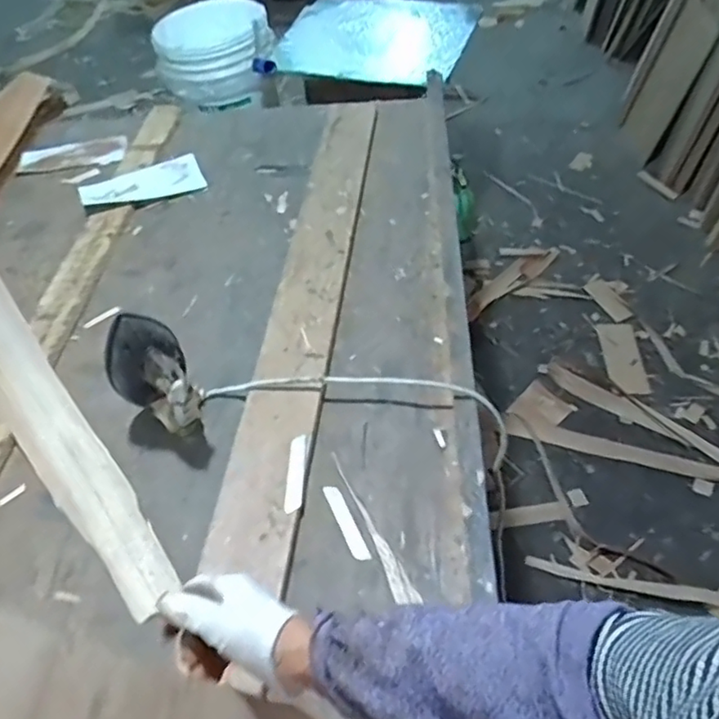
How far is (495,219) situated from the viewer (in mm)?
2596

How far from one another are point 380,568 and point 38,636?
0.42 metres

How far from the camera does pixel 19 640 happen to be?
0.32 m

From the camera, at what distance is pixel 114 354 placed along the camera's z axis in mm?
717

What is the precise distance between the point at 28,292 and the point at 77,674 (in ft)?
2.86

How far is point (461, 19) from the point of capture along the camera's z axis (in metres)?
1.98

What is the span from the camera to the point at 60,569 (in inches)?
28.70

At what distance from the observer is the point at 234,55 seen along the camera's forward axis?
1865 millimetres

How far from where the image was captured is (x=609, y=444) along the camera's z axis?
5.644ft

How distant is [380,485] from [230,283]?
47.6 cm

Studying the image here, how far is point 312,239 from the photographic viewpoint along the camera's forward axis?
3.468ft

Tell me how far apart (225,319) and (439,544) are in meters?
0.50

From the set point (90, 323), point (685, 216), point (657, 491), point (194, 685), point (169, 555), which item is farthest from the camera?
point (685, 216)

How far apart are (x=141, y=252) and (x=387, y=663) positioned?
89.9 cm

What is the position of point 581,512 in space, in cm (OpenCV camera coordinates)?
(58.3, 40.3, 158.3)

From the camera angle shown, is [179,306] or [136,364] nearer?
[136,364]

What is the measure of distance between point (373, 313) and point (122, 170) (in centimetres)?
70.6

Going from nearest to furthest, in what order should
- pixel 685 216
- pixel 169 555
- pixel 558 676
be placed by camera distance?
pixel 558 676, pixel 169 555, pixel 685 216

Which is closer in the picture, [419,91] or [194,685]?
[194,685]

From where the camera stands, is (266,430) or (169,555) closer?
(169,555)

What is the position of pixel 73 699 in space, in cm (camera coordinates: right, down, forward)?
(-16.4, 19.5, 34.5)

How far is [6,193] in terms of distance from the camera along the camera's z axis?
1.33 meters

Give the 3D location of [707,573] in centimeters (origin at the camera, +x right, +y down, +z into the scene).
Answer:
(86.0, 52.7, 148.7)
